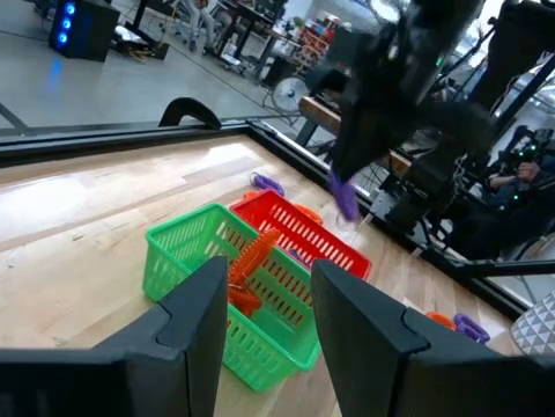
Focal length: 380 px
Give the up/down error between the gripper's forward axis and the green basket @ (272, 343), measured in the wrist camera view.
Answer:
Should be 4.4 inches down.
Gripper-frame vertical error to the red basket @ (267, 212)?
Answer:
It's 4.1 inches down in the gripper's frame.
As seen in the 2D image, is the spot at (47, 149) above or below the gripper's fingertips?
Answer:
In the 2D image, the spot at (47, 149) is above the gripper's fingertips.
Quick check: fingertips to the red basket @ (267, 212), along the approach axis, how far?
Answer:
13.4 inches in the pointing direction.
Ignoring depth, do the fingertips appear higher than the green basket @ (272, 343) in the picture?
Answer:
Yes.
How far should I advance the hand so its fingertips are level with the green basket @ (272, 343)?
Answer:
4.2 inches ahead.
